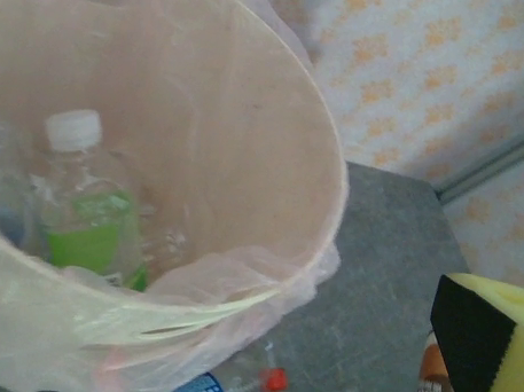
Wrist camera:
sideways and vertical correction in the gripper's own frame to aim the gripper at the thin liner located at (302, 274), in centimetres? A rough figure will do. right 5 centimetres and down 9 centimetres
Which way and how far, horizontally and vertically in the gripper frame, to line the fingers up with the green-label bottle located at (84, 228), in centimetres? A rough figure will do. left 8 centimetres and down 10 centimetres
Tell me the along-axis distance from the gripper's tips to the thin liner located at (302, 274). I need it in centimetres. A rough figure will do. about 10 centimetres
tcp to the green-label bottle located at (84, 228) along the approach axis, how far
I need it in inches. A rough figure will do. about 6 inches
